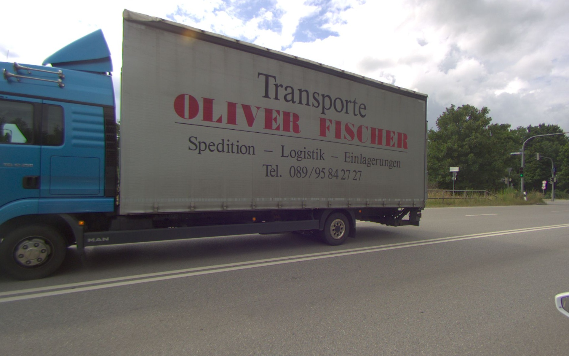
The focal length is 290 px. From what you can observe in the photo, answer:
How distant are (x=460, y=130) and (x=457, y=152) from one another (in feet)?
8.05

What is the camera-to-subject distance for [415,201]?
8.18 metres

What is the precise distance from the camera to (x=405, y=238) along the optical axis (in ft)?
25.0

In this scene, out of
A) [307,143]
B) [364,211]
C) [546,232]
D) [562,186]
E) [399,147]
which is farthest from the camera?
[562,186]

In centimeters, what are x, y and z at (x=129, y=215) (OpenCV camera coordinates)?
(-274, 59, 506)

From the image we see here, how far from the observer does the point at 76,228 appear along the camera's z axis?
433cm

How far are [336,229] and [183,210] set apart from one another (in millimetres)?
4986

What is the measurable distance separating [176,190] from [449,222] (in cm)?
1020

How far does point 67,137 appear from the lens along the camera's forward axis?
4277 millimetres

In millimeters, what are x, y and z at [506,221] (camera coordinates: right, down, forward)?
(8806, 1571, 11691)

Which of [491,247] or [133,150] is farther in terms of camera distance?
[491,247]

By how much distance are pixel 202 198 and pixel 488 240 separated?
24.2 ft

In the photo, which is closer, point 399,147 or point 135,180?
point 135,180

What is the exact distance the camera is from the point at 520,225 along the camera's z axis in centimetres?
1050

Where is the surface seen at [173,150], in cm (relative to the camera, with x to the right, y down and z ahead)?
(-196, -50, 506)

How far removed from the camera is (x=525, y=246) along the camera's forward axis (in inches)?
270

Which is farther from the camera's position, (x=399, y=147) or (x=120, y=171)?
(x=399, y=147)

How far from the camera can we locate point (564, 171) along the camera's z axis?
170 ft

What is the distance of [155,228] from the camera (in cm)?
553

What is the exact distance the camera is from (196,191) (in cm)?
543

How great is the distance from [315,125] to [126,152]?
3.72m

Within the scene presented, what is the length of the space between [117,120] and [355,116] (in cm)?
497

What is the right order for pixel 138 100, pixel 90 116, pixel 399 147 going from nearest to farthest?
pixel 90 116 → pixel 138 100 → pixel 399 147
